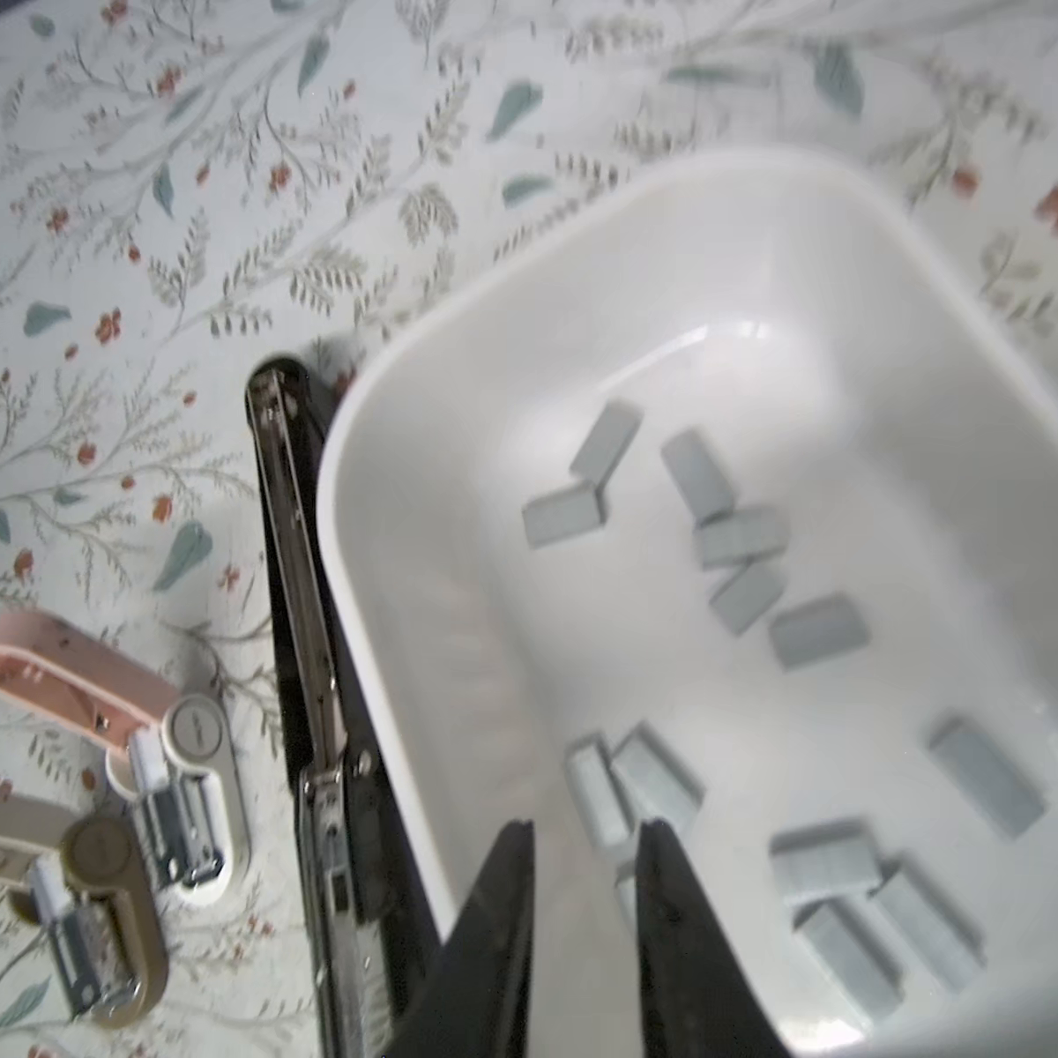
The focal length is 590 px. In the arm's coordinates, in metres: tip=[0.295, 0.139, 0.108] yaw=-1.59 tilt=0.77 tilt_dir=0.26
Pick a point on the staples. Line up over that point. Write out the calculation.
Staples: pixel (815, 632)
Going straight down, the gripper lands at: (660, 777)
Gap right in the picture ≈ 0.048 m
Gap up in the picture ≈ 0.038 m
Picture right, in the arm's axes = (cos(yaw), sin(yaw)) = (cos(-1.59), sin(-1.59)) = (-0.019, -1.000)
Picture up, in the arm's axes = (-sin(yaw), cos(yaw)) = (1.000, -0.019)
Move = gap right × picture right + gap up × picture up = 0.048 × (-0.019, -1.000) + 0.038 × (1.000, -0.019) = (0.037, -0.049) m
Goal = tip + move = (0.295, 0.139) + (0.037, -0.049) = (0.332, 0.090) m
Distance to move = √(0.037² + (-0.049)²) = 0.061 m
Lined up already (within 0.02 m)? 0.061 ≥ 0.02, so no
